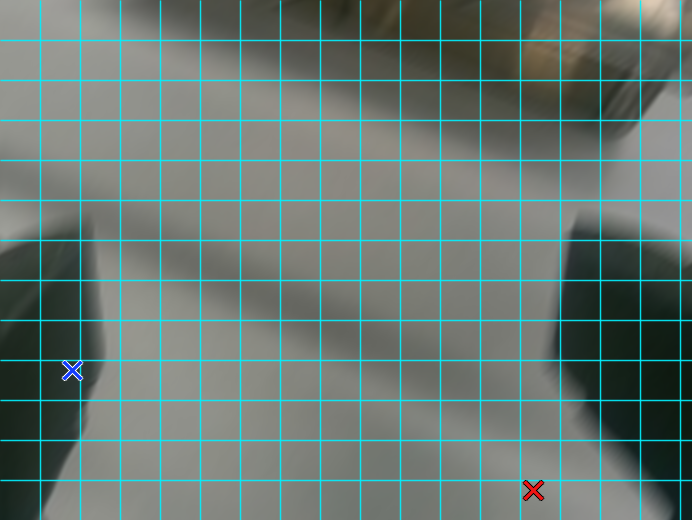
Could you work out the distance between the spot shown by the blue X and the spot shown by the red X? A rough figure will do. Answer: Around 95 mm.
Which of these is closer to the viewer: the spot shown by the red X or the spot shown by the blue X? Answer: the spot shown by the blue X
